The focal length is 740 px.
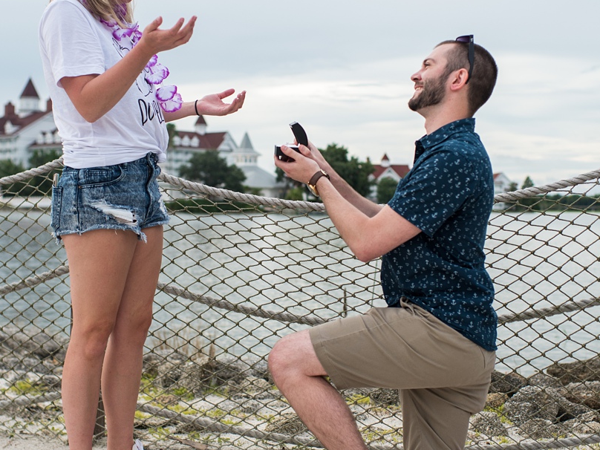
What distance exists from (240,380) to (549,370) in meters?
2.02

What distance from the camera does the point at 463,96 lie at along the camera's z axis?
2183 mm

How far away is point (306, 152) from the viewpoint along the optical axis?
2.24m

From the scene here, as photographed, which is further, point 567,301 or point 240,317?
point 240,317

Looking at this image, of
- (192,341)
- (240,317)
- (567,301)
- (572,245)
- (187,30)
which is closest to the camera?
(187,30)

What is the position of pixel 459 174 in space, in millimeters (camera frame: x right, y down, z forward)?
(431, -138, 2020)

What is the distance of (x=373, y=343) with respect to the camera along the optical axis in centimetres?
210

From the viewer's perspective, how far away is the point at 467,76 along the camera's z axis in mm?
2163

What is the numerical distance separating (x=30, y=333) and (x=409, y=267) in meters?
5.26

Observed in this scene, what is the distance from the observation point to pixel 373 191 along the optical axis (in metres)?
68.5

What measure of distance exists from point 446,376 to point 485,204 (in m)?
0.50

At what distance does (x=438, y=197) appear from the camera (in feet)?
6.57

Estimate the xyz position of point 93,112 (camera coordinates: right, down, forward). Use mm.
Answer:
(-572, -312, 2044)

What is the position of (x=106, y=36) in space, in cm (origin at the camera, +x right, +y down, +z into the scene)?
(-57, -56, 217)

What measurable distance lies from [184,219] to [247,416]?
89 centimetres

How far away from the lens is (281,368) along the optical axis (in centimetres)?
216

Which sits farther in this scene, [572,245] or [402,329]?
[572,245]

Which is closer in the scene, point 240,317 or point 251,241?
point 251,241

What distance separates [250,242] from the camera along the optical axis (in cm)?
322

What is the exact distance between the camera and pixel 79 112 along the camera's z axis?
2.09 m

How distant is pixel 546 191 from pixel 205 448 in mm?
1612

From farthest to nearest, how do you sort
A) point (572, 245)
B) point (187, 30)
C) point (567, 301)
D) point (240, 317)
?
point (572, 245) > point (240, 317) > point (567, 301) > point (187, 30)

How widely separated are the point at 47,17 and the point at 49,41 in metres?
0.07
